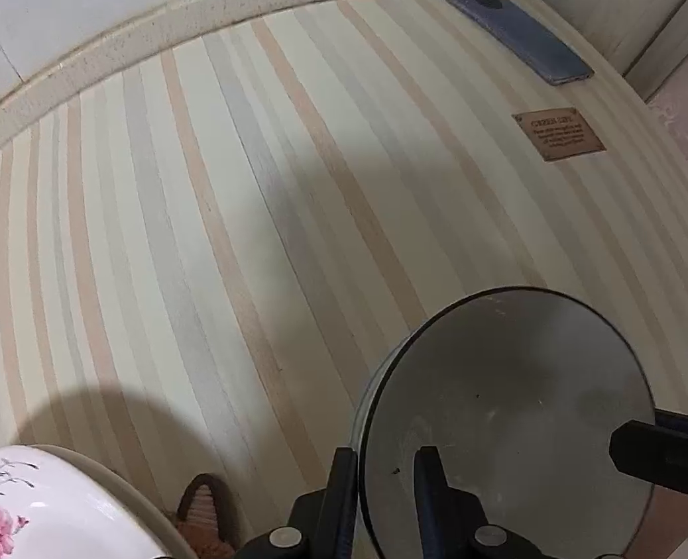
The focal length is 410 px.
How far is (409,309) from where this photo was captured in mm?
221

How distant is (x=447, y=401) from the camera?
0.146 meters

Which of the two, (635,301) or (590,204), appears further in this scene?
(590,204)

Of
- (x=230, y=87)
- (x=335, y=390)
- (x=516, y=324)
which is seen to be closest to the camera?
(x=516, y=324)

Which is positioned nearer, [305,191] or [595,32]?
[305,191]

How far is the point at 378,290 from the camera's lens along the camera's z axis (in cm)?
22.5

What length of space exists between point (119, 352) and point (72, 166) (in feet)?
0.533

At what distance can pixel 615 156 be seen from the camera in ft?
0.892

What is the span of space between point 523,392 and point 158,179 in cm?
25.2

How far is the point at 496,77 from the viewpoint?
293 mm

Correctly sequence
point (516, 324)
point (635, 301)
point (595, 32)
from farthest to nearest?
point (595, 32), point (635, 301), point (516, 324)

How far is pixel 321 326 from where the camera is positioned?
0.217 meters

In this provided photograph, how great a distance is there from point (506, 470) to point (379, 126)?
22.6cm

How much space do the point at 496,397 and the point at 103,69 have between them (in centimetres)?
39.1

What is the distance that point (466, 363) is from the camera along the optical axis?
14.6 cm

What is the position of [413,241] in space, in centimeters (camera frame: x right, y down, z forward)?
(4.0, -2.3, 23.6)

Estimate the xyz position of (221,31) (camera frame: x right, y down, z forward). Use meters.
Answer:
(-0.113, -0.229, 0.307)

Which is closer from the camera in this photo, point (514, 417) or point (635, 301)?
point (514, 417)

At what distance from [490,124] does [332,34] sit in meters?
0.155

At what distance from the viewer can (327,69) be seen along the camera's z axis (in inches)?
11.29

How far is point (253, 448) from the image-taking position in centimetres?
19.4

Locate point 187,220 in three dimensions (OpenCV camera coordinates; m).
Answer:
(-0.097, -0.039, 0.239)

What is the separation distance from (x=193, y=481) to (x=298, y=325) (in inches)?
4.04
